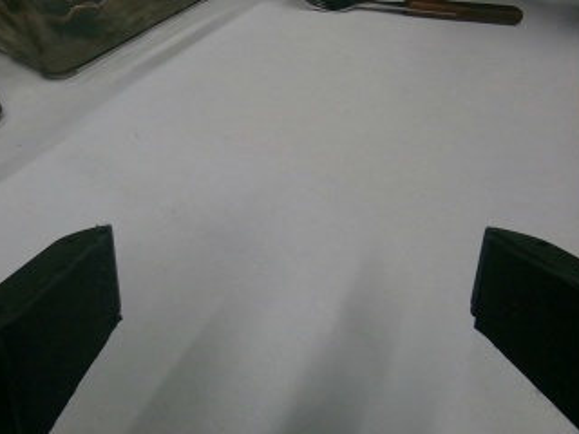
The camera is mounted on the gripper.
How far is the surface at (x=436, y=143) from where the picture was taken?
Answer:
Close to 21.9 centimeters.
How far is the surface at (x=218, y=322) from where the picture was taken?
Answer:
Close to 13.4 centimeters.
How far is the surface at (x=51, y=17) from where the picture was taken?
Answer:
Close to 17.8 centimeters.
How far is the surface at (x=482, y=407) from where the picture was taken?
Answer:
Close to 13.3 centimeters.
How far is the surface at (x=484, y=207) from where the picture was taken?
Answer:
Close to 19.4 centimeters.
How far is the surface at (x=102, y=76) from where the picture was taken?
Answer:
Close to 20.7 centimeters.
